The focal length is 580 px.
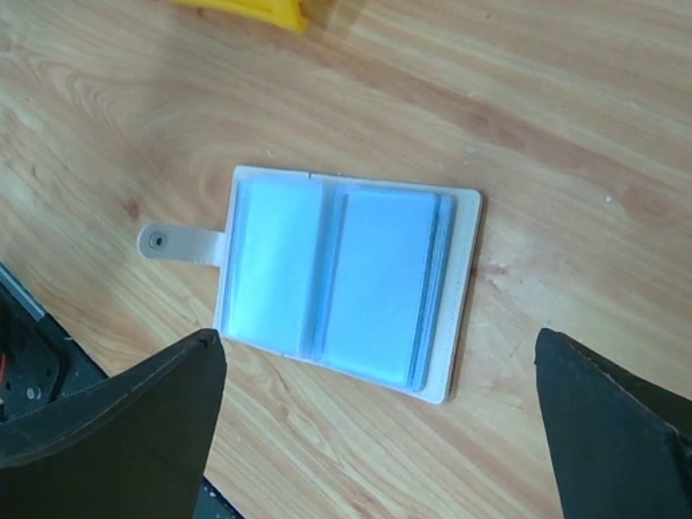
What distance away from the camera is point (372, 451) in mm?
300

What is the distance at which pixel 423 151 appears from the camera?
0.958ft

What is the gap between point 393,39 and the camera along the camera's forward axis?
0.304 m

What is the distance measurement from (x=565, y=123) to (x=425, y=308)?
10.7 centimetres

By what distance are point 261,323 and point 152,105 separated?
0.182 meters

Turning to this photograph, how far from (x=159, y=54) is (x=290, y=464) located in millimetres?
286

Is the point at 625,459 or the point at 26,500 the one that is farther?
the point at 625,459

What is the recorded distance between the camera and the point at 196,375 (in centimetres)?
12.9

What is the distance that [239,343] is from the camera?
1.159ft

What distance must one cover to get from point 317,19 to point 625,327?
0.765 ft

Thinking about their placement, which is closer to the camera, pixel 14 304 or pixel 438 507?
pixel 438 507

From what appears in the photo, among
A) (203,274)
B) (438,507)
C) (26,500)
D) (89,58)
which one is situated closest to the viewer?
(26,500)

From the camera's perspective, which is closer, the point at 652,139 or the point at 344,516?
the point at 652,139

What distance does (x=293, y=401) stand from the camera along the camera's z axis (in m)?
0.329

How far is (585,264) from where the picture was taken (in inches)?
9.69

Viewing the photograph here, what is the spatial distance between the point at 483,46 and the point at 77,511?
262mm

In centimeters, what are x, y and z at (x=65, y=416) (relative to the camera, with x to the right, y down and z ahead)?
(-4.3, 2.4, 9.0)

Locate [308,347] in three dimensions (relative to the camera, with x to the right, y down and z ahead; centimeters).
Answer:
(-2.0, 4.8, 31.3)

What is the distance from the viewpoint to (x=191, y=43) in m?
0.388

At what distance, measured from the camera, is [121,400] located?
97 mm

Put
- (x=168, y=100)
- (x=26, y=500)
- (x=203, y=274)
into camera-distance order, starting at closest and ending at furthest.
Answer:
1. (x=26, y=500)
2. (x=203, y=274)
3. (x=168, y=100)

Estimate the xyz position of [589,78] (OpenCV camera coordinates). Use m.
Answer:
(0.107, -0.079, 0.249)

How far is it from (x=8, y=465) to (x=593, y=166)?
241 millimetres
